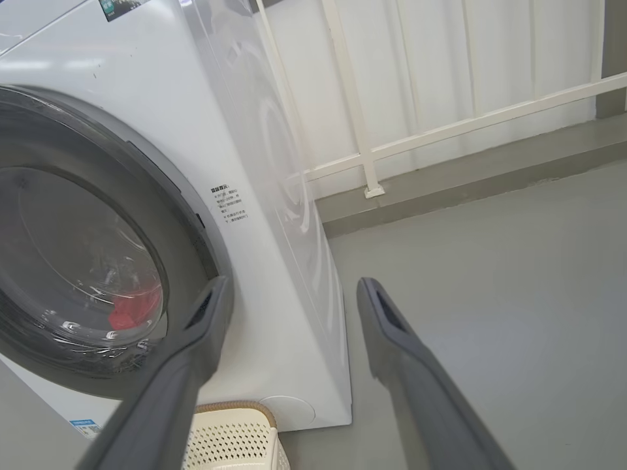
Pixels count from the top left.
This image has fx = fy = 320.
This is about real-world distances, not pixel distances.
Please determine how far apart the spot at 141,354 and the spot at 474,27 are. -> 1263 mm
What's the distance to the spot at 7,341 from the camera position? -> 453 mm
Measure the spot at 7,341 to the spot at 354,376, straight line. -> 622 mm
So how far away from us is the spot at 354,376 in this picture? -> 663 mm
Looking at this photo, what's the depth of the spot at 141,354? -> 460 mm
